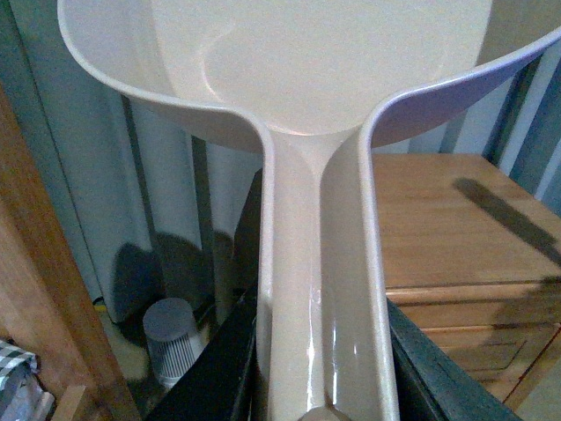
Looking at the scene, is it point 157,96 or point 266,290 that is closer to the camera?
point 266,290

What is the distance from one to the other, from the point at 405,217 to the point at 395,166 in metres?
0.196

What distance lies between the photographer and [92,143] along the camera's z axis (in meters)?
0.700

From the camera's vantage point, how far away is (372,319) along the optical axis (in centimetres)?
7.1

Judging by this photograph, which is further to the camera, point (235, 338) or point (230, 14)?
point (230, 14)

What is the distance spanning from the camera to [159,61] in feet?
0.612

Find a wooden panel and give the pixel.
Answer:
(33, 290)

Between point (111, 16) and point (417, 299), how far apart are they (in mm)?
456

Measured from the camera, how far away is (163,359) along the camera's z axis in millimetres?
787

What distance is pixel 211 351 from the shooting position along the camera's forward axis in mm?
70

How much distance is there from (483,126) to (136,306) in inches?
38.81

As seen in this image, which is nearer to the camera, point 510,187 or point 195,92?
point 195,92

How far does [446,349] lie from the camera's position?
21.69 inches

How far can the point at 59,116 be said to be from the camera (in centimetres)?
64.8

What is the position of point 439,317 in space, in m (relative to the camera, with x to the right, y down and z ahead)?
(0.229, 0.155, 0.503)

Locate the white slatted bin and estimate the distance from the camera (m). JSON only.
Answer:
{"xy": [173, 338], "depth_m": 0.749}

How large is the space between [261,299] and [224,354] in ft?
0.043

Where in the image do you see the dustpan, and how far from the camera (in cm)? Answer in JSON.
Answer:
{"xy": [316, 53], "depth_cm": 17.7}

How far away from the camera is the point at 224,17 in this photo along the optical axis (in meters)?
0.189

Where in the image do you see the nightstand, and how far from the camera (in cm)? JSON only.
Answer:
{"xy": [439, 220], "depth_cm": 58.9}

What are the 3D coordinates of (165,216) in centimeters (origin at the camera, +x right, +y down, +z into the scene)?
(-26.0, 1.3, 78.9)
